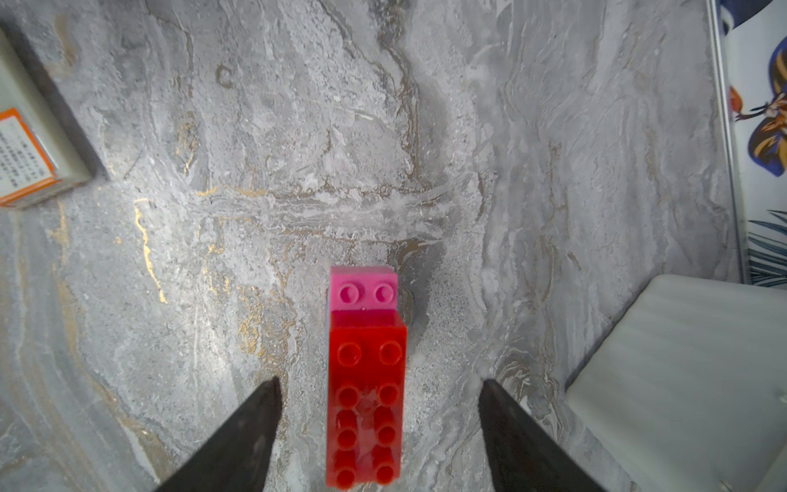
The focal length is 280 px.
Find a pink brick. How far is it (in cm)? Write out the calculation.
Pixel: (365, 288)
Endpoints: (330, 289), (397, 289)
Size in pixels = 397 − 330 = 67 px
Real size ≈ 3.0 cm
Distance = focal length × real size ÷ size in pixels = 280 × 3.0 ÷ 67 = 12.5 cm
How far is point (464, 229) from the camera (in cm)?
24.2
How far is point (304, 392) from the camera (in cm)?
22.5
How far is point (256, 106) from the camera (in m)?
0.20
